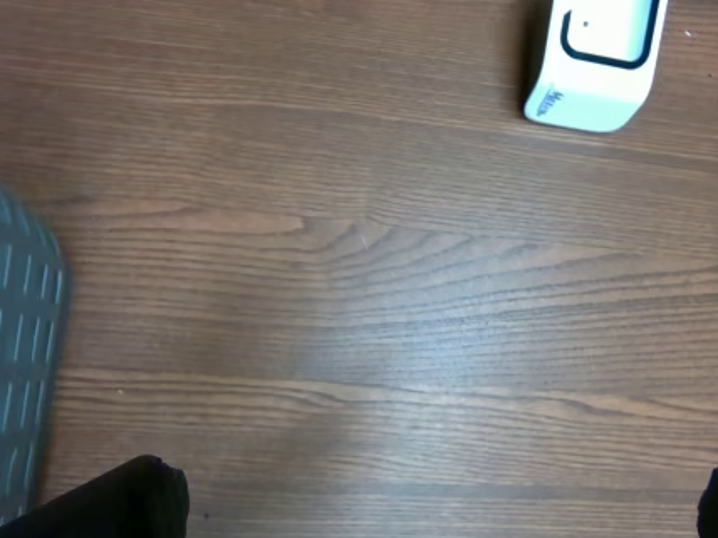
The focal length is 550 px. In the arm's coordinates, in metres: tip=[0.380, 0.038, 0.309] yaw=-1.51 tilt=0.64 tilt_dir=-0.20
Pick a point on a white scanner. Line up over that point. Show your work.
White scanner: at (596, 47)
Going straight down, the gripper lands at: (350, 411)
Gap right in the picture ≈ 0.169 m
Gap up in the picture ≈ 0.271 m
Picture right, in the arm's axes = (cos(yaw), sin(yaw)) = (cos(-1.51), sin(-1.51)) = (0.061, -0.998)
Picture up, in the arm's axes = (-sin(yaw), cos(yaw)) = (0.998, 0.061)
Move = gap right × picture right + gap up × picture up = 0.169 × (0.061, -0.998) + 0.271 × (0.998, 0.061) = (0.281, -0.152) m
Goal = tip + move = (0.380, 0.038) + (0.281, -0.152) = (0.661, -0.114) m
Length of the move = √(0.281² + (-0.152)²) = 0.319 m
Lined up to begin with (within 0.02 m)? 0.319 ≥ 0.02, so no
